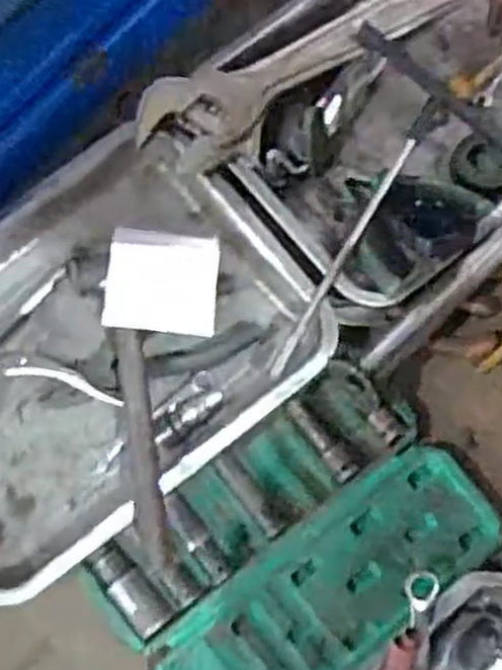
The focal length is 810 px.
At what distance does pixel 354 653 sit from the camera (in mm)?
617

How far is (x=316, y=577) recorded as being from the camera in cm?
63.1

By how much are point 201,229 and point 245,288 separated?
6.4cm

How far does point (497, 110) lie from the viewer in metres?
0.752

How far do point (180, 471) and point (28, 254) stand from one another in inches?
9.06

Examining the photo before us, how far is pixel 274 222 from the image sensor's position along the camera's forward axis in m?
0.678

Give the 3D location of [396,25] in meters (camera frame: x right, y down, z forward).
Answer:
(0.120, -0.254, 0.689)

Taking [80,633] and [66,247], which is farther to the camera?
[66,247]

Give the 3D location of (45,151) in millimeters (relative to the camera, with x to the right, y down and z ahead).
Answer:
(-166, -147, 661)

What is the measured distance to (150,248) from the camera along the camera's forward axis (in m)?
0.657

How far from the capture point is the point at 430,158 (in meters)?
0.744

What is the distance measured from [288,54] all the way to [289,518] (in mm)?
388

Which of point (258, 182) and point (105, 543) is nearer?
point (105, 543)

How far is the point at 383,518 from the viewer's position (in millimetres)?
645

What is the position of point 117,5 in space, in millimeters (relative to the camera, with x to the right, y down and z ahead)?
(-103, -252, 640)

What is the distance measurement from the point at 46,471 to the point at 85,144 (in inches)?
10.67

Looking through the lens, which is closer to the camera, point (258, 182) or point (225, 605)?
point (225, 605)

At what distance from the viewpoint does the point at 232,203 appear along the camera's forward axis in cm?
67.2

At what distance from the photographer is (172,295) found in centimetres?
65.4

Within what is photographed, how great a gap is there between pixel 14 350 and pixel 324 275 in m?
0.259

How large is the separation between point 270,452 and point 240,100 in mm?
286
